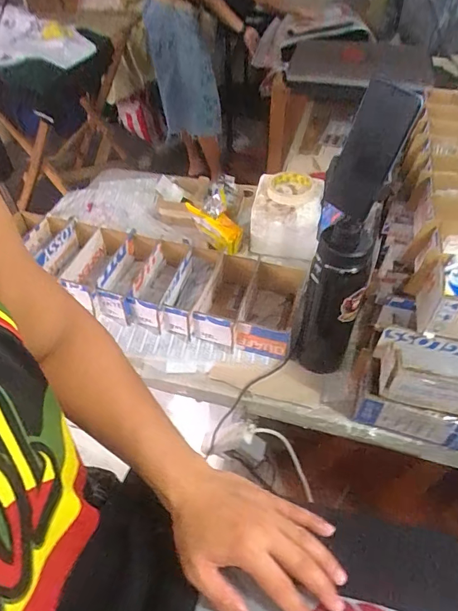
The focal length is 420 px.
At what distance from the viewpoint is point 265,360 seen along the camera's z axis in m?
0.731

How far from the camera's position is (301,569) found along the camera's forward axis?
0.370 m

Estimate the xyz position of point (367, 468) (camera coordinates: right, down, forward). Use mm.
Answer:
(429, 506, 1301)

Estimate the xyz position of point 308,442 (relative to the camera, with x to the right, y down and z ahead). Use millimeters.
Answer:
(255, 441, 1357)

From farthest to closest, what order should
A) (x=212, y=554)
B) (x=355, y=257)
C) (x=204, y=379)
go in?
1. (x=204, y=379)
2. (x=355, y=257)
3. (x=212, y=554)

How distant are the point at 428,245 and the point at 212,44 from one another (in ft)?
7.041

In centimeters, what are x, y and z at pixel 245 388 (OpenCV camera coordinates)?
(2.7, 13.3, 67.8)

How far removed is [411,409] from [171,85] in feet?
7.033

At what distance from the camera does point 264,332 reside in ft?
2.238

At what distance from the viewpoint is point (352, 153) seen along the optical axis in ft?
1.900

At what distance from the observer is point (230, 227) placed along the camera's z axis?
2.887 feet

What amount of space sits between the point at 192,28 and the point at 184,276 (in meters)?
1.544

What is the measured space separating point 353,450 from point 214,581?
41.49 inches

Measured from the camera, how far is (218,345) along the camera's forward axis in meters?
0.738

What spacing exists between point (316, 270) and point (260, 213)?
302 millimetres

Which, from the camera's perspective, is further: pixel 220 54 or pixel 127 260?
pixel 220 54

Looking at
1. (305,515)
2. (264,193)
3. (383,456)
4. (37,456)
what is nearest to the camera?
(37,456)

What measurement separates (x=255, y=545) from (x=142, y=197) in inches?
36.81

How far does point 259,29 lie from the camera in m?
2.177

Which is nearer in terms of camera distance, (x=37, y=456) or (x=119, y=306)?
(x=37, y=456)

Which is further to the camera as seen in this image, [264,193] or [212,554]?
[264,193]

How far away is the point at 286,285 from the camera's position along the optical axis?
795 millimetres

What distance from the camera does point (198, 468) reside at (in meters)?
0.413
